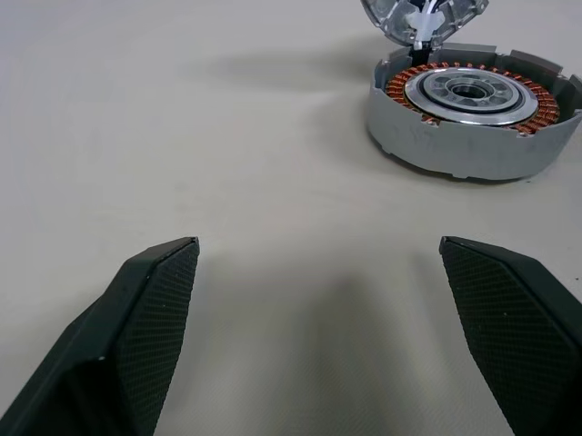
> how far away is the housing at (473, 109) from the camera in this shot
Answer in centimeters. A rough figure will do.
The depth is 16 cm.
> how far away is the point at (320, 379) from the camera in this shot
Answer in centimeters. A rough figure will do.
The depth is 10 cm.
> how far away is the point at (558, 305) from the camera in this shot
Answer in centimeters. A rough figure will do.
The depth is 6 cm.
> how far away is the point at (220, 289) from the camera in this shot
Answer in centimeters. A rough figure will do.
The depth is 12 cm.
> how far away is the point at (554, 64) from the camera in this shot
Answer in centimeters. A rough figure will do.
The depth is 17 cm.
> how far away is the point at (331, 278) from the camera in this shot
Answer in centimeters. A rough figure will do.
The depth is 12 cm.
